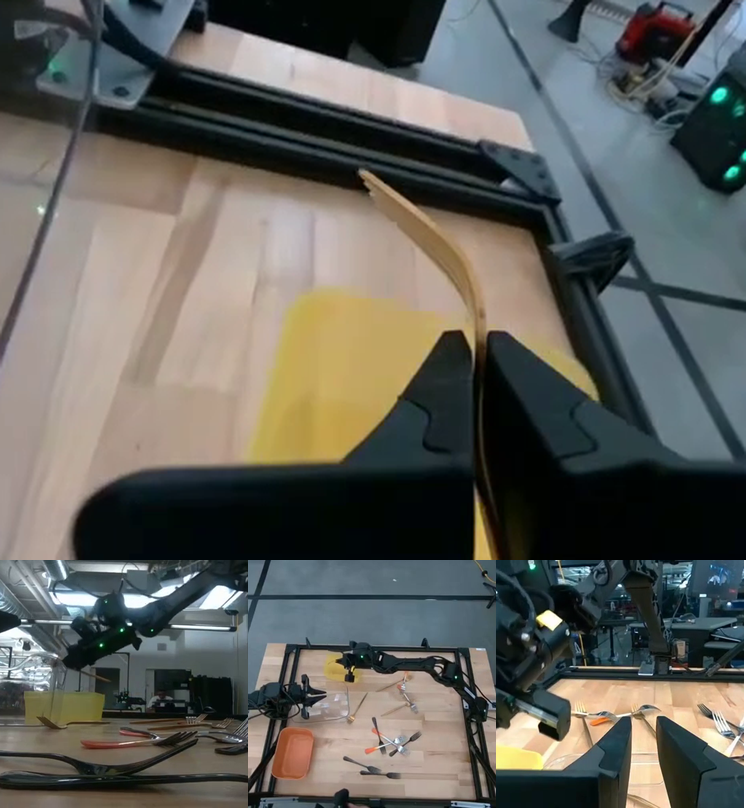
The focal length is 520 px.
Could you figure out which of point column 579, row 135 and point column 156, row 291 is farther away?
point column 579, row 135

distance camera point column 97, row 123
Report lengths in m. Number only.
0.32

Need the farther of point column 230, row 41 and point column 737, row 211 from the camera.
point column 737, row 211

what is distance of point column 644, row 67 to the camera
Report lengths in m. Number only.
3.63

